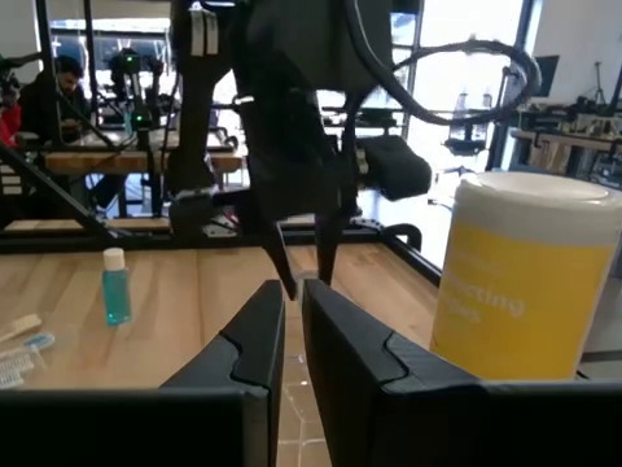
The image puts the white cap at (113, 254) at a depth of 489 mm.
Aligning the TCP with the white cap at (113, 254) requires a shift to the left.
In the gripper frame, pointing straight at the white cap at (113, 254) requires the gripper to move down.
